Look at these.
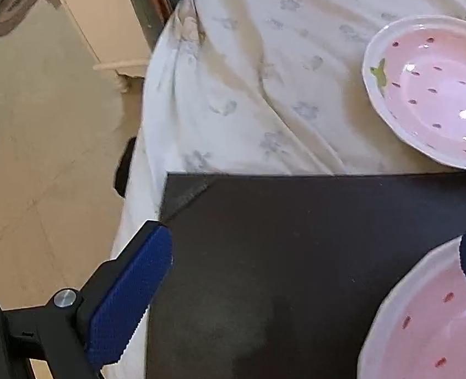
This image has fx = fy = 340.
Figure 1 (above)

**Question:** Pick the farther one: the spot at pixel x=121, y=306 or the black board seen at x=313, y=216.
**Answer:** the black board seen at x=313, y=216

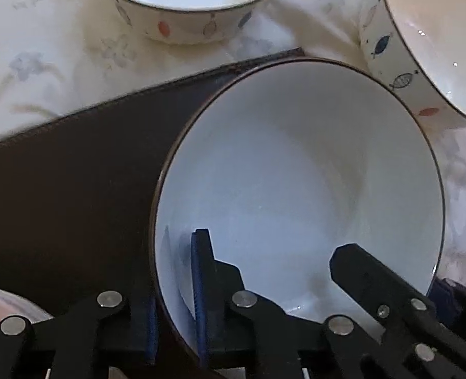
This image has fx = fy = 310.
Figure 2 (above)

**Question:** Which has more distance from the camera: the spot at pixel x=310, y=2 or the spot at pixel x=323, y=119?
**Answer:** the spot at pixel x=310, y=2

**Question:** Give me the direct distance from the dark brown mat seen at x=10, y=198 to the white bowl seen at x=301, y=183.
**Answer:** roughly 15.4 centimetres

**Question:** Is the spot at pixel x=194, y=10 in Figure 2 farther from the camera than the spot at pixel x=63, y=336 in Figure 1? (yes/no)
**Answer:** yes

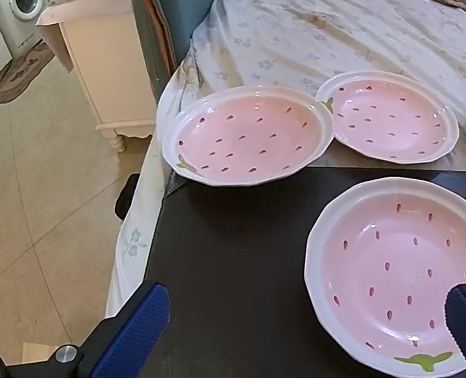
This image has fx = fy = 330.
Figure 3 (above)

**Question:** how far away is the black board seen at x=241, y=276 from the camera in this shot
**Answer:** roughly 29.0 centimetres

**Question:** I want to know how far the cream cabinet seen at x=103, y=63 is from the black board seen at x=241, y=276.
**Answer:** roughly 77.3 centimetres

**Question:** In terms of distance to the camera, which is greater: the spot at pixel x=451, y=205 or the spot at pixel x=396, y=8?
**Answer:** the spot at pixel x=396, y=8

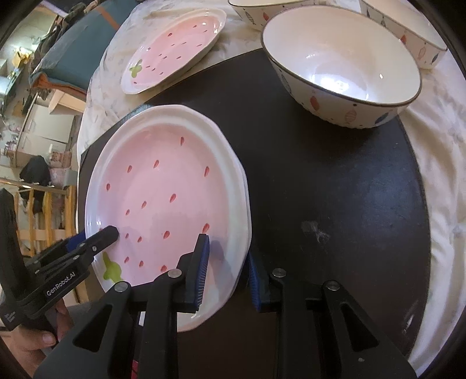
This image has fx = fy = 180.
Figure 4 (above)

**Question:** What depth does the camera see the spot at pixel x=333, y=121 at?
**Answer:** roughly 9.4 centimetres

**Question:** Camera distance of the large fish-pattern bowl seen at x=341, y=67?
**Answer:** roughly 9.9 centimetres

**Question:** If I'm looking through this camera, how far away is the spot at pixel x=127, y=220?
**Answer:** roughly 17.5 centimetres

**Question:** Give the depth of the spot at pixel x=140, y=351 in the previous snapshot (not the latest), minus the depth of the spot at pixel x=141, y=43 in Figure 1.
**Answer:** -69.2 centimetres

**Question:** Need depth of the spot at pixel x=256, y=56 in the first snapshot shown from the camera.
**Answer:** roughly 32.8 centimetres

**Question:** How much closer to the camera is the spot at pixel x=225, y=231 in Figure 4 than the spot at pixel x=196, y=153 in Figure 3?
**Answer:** 27.2 centimetres

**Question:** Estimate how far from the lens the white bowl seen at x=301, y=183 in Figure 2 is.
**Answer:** roughly 14.6 centimetres

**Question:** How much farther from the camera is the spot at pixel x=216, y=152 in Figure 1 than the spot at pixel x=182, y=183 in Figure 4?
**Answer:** 14.4 centimetres

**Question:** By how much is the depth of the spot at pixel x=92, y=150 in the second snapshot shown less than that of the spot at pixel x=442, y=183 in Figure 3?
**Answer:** 17.2 centimetres

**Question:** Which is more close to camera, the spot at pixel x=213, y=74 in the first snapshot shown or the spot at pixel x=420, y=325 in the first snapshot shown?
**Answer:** the spot at pixel x=420, y=325 in the first snapshot shown

